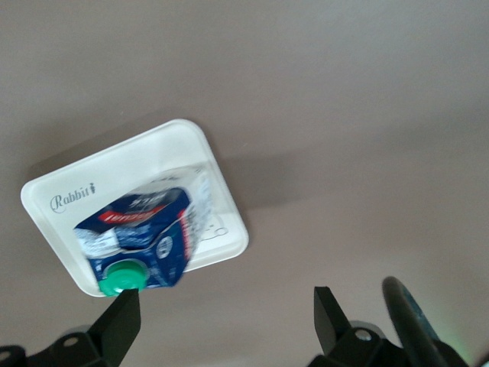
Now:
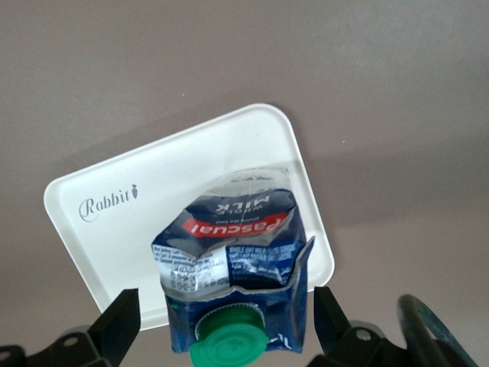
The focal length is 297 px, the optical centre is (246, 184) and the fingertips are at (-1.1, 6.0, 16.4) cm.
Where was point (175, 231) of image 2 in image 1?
[92, 220]
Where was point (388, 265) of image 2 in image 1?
[291, 235]
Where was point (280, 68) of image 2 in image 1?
[193, 91]
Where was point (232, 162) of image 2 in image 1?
[164, 163]
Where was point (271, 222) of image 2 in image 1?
[155, 211]
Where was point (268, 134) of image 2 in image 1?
[188, 141]
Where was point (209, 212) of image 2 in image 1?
[125, 205]
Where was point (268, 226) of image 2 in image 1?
[151, 214]
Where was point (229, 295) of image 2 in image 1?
[118, 253]
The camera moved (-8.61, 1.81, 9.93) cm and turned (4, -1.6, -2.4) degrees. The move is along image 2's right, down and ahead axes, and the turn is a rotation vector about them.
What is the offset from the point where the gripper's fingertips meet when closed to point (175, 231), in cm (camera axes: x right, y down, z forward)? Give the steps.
Match in image 1: (92, 220)
Lens distortion: small
Corrected for the turn = (92, 220) rotated by (-4, 1.6, 2.4) degrees = (99, 234)
Shift in x = 99 - 175 = -76 px
Pixels from centre = 99 - 246 = -147 px
Depth = (focal length * move right - pixels from centre * move ahead) / shift = (297 * (-8.61) - (-147) * 9.93) / (-76) = (-2557.17 - (-1459.71)) / (-76) = -1097.46 / (-76) = 14.4 cm
Right of the camera = (x - centre x) * depth / focal length = (175 - 246) * 14.4 / 297 = -3.4 cm
Down from the camera = (y - centre y) * depth / focal length = (231 - 184) * 14.4 / 297 = 2.3 cm
Offset = (right, down, depth) - fingertips = (-3.4, 2.3, 14.4) - (-1.1, 6.0, 16.4) = (-2.3, -3.7, -2.0) cm
Between the fingers? no
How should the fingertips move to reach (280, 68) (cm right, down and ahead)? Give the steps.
Match in image 1: (193, 91)
Lens distortion: small
Corrected for the turn = (193, 91) rotated by (-4, 1.6, 2.4) degrees = (206, 112)
Shift in x = 206 - 280 = -74 px
Pixels from centre = 206 - 246 = -40 px
Depth = (focal length * move right - pixels from centre * move ahead) / shift = (297 * (-8.61) - (-40) * 9.93) / (-74) = (-2557.17 - (-397.2)) / (-74) = -2159.97 / (-74) = 29.2 cm
Right of the camera = (x - centre x) * depth / focal length = (280 - 246) * 29.2 / 297 = 3.3 cm
Down from the camera = (y - centre y) * depth / focal length = (68 - 184) * 29.2 / 297 = -11.4 cm
Offset = (right, down, depth) - fingertips = (3.3, -11.4, 29.2) - (-1.1, 6.0, 16.4) = (4.4, -17.4, 12.8) cm
Between the fingers? no
